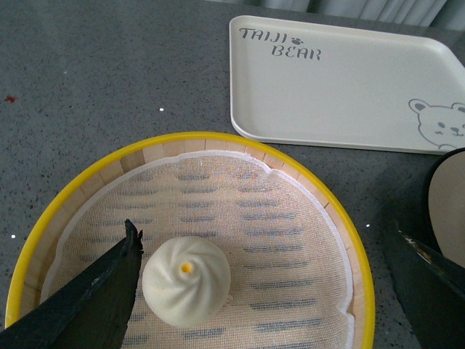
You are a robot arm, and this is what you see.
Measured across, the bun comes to 5.6 cm.
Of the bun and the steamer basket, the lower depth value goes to the bun.
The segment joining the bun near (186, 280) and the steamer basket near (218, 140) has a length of 11.7 cm.
